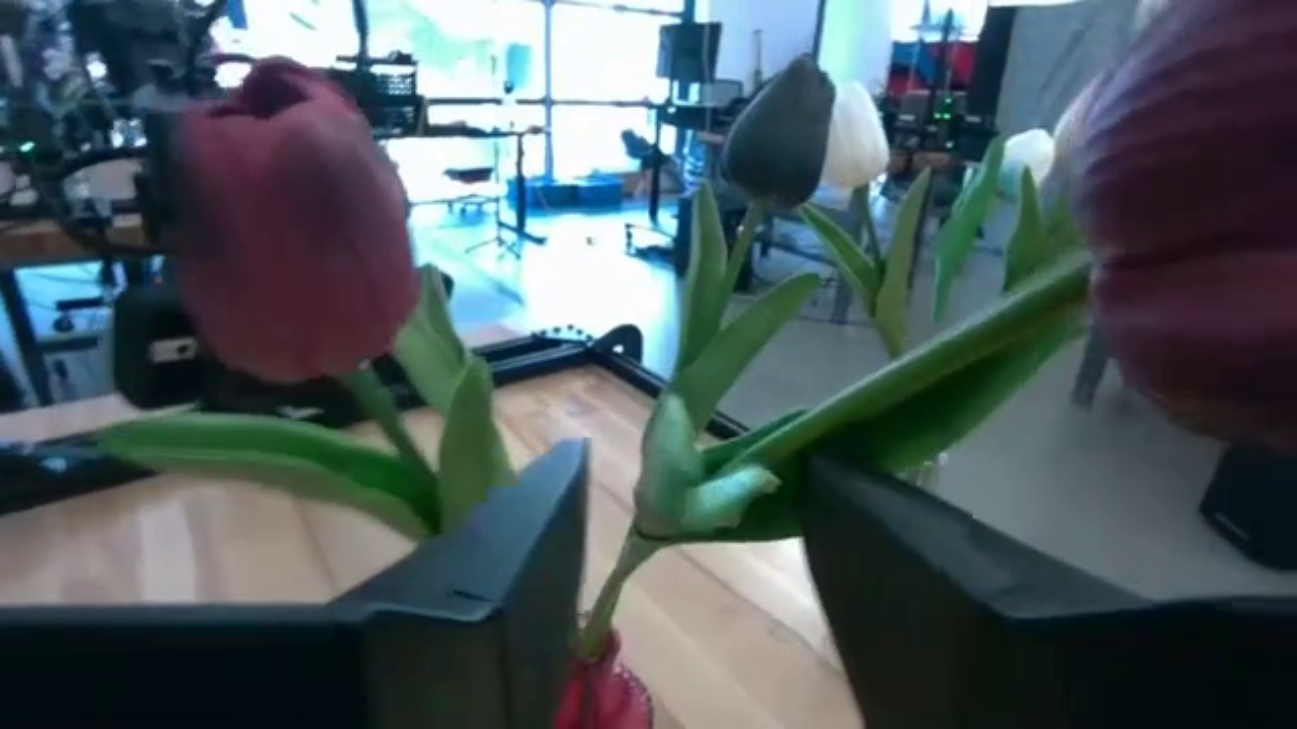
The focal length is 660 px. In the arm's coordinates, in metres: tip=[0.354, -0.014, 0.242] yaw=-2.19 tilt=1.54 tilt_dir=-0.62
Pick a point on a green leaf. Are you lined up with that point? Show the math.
Green leaf: pixel (704, 381)
Where the gripper would land if lowered straight down: below the picture
Gap right in the picture ~ 0.009 m
Gap up in the picture ~ 0.092 m
Picture right, in the arm's axes = (cos(yaw), sin(yaw)) = (cos(-2.19), sin(-2.19)) = (-0.580, -0.814)
Picture up, in the arm's axes = (-sin(yaw), cos(yaw)) = (0.814, -0.580)
Move = gap right * picture right + gap up * picture up = 0.009 * (-0.580, -0.814) + 0.092 * (0.814, -0.580) = (0.070, -0.061) m
Target = tip + move = (0.354, -0.014) + (0.070, -0.061) = (0.424, -0.075) m
Distance to move = sqrt(0.070**2 + (-0.061)**2) = 0.093 m
Lined up (within 0.02 m)? 0.093 >= 0.02, so no
